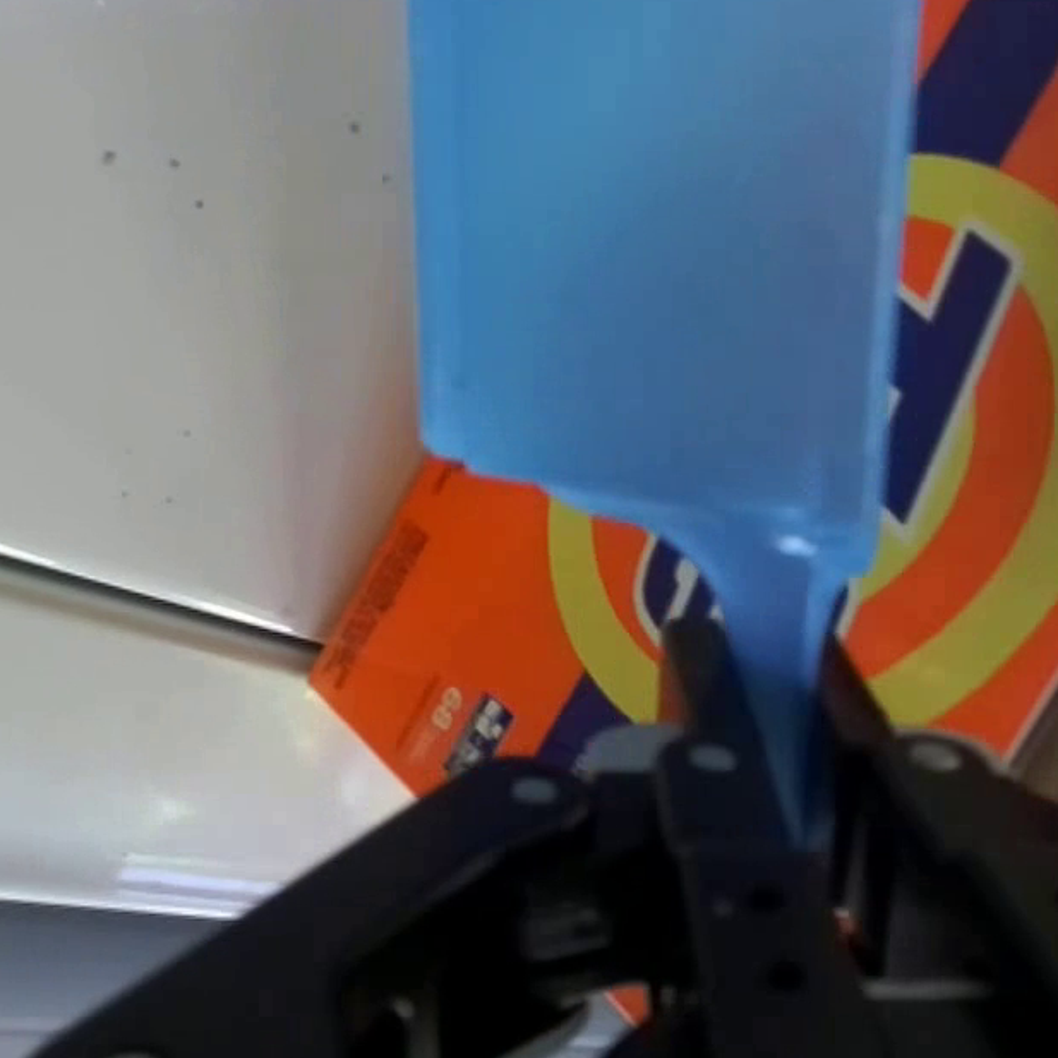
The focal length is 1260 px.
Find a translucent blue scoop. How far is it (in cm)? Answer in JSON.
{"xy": [662, 86], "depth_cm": 13.5}
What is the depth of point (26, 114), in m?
0.254
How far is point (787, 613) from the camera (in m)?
0.149
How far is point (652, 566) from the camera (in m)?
0.281
